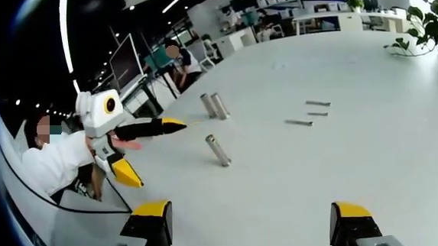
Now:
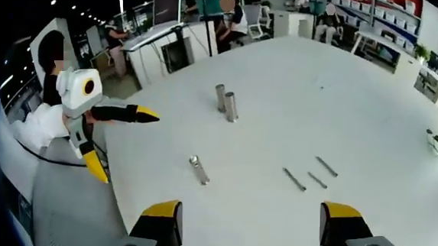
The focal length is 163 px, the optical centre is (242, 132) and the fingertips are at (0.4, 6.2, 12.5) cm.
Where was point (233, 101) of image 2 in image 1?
[219, 99]
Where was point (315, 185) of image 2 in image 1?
[318, 117]
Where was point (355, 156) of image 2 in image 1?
[336, 87]
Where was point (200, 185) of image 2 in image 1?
[223, 167]
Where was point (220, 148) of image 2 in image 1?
[226, 137]
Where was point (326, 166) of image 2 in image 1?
[318, 103]
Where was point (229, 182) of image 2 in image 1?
[248, 151]
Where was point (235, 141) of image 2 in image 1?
[236, 127]
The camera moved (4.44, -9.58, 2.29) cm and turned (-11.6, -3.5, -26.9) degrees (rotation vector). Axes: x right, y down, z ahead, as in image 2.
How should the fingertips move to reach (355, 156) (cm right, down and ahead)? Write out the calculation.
In image 1: (336, 87)
Lens distortion: too large to triangulate
Depth by eye: about 26.3 cm
Right of the camera: about 22.3 cm
Down from the camera: about 4.6 cm
Offset = (right, down, depth) - fingertips = (22.3, 4.6, 26.3) - (0.4, 6.2, 12.5) = (21.9, -1.6, 13.8) cm
Is that point where the fingertips would close? no
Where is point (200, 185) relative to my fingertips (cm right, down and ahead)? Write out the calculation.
In image 1: (223, 167)
Lens distortion: small
With the camera's turn undone = (223, 167) rotated by (11.6, 3.5, 26.9) degrees = (227, 125)
Disparity in y = 125 - 185 = -60 px
Pixels from centre = 125 - 132 = -7 px
Depth = (focal length * move down - pixels from centre * move ahead) / disparity = (163 * (-9.58) - (-7) * 2.29) / (-60) = (-1561.54 - (-16.03)) / (-60) = -1545.51 / (-60) = 25.8 cm
Right of the camera: about -7.1 cm
Down from the camera: about 8.8 cm
Offset = (right, down, depth) - fingertips = (-7.1, 8.8, 25.8) - (0.4, 6.2, 12.5) = (-7.5, 2.6, 13.3) cm
Is that point where the fingertips would close? no
